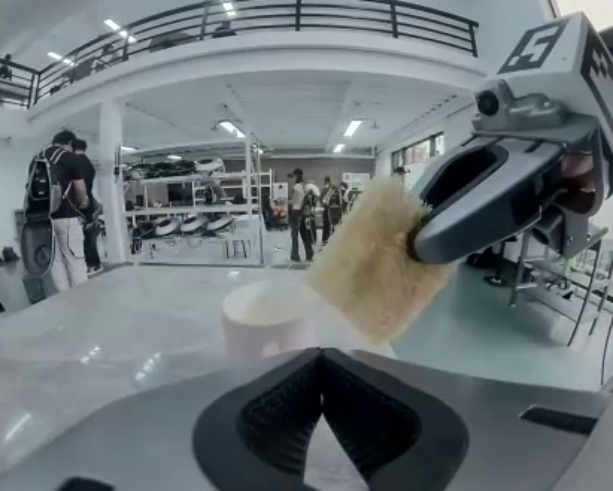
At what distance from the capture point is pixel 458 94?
2.440m

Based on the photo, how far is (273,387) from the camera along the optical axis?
0.243 feet

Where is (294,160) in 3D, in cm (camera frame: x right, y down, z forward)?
(-23.9, -165.0, 419.5)

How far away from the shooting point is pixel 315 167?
4226 mm

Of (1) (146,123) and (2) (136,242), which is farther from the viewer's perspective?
(1) (146,123)

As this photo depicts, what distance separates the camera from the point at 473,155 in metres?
0.129

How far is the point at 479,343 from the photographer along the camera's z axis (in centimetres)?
121.0

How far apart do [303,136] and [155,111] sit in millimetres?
2754

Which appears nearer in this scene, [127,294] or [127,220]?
[127,294]

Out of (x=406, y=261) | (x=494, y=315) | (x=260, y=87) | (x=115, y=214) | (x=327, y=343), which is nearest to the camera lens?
(x=406, y=261)

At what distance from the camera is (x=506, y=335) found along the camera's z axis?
4.022 feet

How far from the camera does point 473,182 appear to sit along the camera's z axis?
107 millimetres

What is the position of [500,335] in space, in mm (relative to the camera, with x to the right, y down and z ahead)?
(1379, 657, 1244)

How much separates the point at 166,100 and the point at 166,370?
418.3 cm

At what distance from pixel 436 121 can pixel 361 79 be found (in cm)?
199.9

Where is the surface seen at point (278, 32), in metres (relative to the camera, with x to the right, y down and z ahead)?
(-0.355, -2.453, 1.990)

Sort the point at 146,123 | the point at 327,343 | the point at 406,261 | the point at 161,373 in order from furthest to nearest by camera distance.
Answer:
the point at 146,123 → the point at 327,343 → the point at 161,373 → the point at 406,261

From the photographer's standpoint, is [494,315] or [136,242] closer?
[494,315]

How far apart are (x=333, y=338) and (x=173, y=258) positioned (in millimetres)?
3119

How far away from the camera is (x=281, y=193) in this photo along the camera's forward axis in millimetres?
3709

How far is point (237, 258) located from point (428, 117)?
423.2cm

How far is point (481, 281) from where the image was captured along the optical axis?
2152 millimetres

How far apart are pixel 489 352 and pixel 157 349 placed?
66.53 inches
